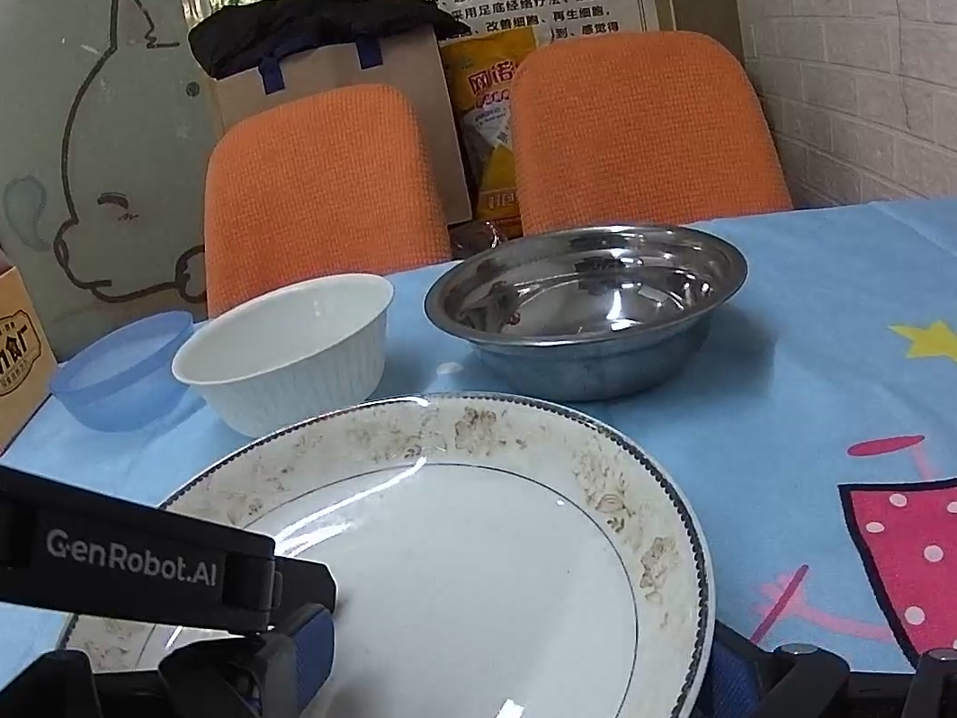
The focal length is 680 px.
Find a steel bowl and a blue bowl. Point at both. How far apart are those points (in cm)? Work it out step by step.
Steel bowl: at (639, 290), depth ≈ 31.5 cm
Blue bowl: at (120, 383), depth ≈ 32.3 cm
Difference across the image ≈ 27.8 cm
Depth difference = 32.3 - 31.5 = 0.8 cm
Total distance = sqrt(difference across the image^2 + depth difference^2) = sqrt(27.8^2 + 0.8^2) = 27.8 cm
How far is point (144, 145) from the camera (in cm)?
125.3
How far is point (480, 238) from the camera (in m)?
1.12
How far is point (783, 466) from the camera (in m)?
0.22
